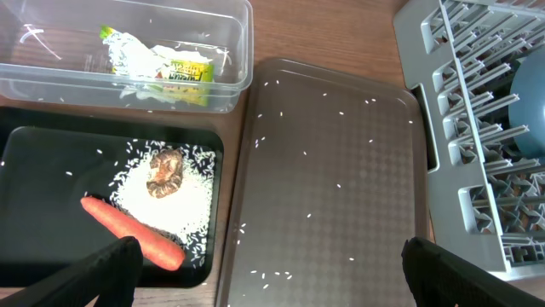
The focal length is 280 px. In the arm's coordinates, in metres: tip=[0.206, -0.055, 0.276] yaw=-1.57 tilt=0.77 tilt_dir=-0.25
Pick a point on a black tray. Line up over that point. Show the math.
Black tray: at (52, 234)
Where the gripper would land: (220, 238)
Error right in the picture ≈ -0.192 m
Error up in the picture ≈ 0.002 m
Picture right, in the arm's axes = (cos(yaw), sin(yaw)) = (cos(-1.57), sin(-1.57)) = (0.001, -1.000)
Picture up, in the arm's axes = (-sin(yaw), cos(yaw)) = (1.000, 0.001)
Move = error right · picture right + error up · picture up = -0.192 · (0.001, -1.000) + 0.002 · (1.000, 0.001) = (0.002, 0.192) m
Target = tip + move = (0.206, -0.055) + (0.002, 0.192) = (0.208, 0.137) m
Length of the move = √(0.002² + 0.192²) = 0.192 m
Lined up to begin with (within 0.02 m)? 0.192 ≥ 0.02, so no
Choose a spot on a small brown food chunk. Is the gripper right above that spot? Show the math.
Small brown food chunk: at (163, 183)
Where the gripper would land: (220, 238)
Error right in the picture ≈ -0.074 m
Error up in the picture ≈ 0.064 m
Picture right, in the arm's axes = (cos(yaw), sin(yaw)) = (cos(-1.57), sin(-1.57)) = (0.001, -1.000)
Picture up, in the arm's axes = (-sin(yaw), cos(yaw)) = (1.000, 0.001)
Move = error right · picture right + error up · picture up = -0.074 · (0.001, -1.000) + 0.064 · (1.000, 0.001) = (0.064, 0.074) m
Target = tip + move = (0.206, -0.055) + (0.064, 0.074) = (0.270, 0.019) m
Length of the move = √(0.064² + 0.074²) = 0.098 m
Lined up (within 0.02 m)? 0.098 ≥ 0.02, so no
